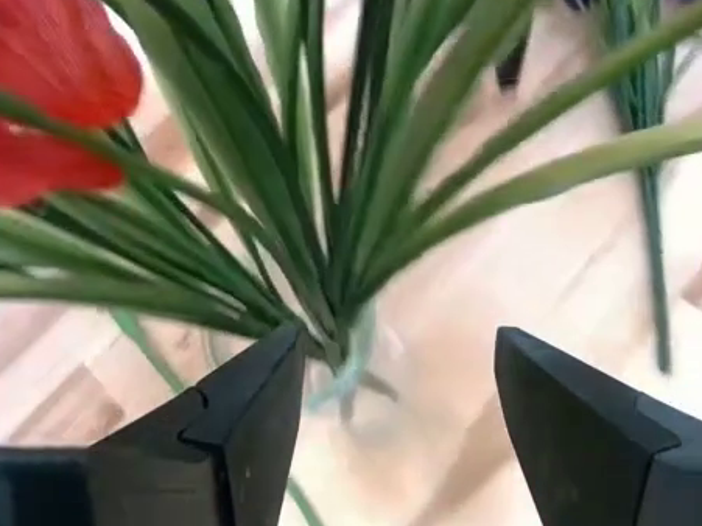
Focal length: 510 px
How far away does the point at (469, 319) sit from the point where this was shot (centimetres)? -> 26.6 centimetres
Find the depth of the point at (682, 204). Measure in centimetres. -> 26.9 centimetres
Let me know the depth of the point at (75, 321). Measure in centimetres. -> 29.9 centimetres
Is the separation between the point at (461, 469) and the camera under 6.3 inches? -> no
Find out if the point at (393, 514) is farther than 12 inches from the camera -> no
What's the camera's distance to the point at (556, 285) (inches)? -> 10.4 inches
